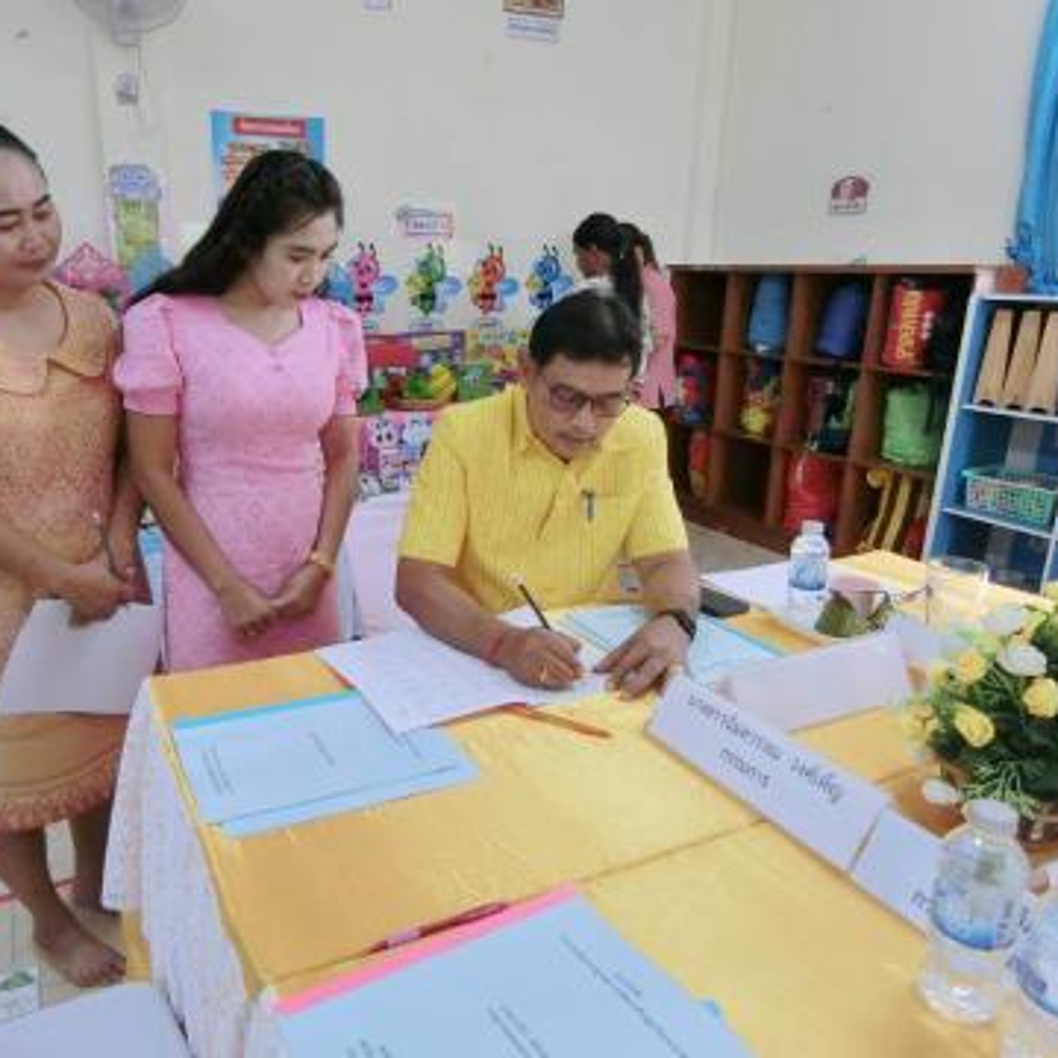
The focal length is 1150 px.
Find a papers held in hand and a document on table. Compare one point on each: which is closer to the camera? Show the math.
Papers held in hand: at (80, 662), depth ≈ 140.7 cm
Document on table: at (307, 762), depth ≈ 104.0 cm
Comparison: 104.0 < 140.7
Closer to the camera: document on table
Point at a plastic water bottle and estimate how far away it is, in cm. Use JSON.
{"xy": [974, 915], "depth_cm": 77.5}
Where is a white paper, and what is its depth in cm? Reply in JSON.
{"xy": [433, 680], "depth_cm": 120.0}
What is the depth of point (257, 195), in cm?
136.0
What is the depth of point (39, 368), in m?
1.33
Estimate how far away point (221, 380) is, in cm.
140.5
